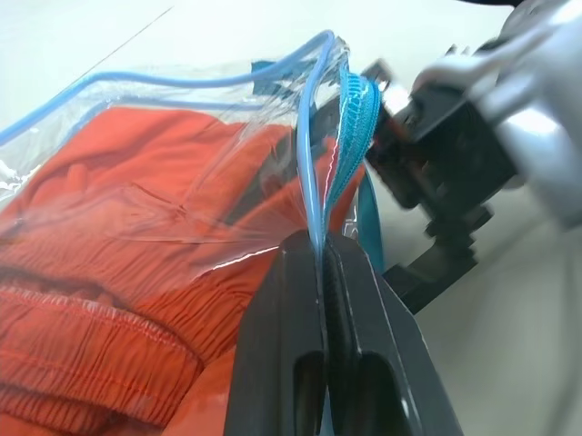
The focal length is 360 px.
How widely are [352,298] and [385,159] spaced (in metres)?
0.081

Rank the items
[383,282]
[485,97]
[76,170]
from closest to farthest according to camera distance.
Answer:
[383,282] → [485,97] → [76,170]

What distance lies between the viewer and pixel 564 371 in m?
0.154

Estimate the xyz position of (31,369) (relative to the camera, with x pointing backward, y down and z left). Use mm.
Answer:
(-103, 44, 76)

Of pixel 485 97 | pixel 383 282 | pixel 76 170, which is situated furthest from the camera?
pixel 76 170

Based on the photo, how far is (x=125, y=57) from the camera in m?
0.314

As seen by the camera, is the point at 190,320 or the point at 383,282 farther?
the point at 190,320

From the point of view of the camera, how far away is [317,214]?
90 millimetres

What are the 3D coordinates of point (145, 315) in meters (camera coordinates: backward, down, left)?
(-0.115, 0.031, 0.047)

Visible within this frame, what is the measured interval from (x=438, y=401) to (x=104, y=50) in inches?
14.98

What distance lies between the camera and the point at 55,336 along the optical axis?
0.108 m

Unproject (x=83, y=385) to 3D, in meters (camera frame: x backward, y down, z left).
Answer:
(-0.103, 0.048, 0.060)

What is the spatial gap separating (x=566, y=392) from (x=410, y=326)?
0.138 m

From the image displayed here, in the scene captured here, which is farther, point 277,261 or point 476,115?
point 476,115

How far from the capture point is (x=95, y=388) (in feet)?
0.338

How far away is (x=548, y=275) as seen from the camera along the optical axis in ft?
0.604

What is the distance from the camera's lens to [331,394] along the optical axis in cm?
6.3

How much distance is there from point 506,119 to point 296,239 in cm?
6.9

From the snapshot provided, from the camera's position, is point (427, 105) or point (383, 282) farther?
point (427, 105)

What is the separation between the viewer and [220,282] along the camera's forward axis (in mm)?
122

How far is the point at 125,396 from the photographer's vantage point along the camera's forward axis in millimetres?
103

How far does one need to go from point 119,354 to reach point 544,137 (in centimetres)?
13.3

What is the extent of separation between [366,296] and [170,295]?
0.076m
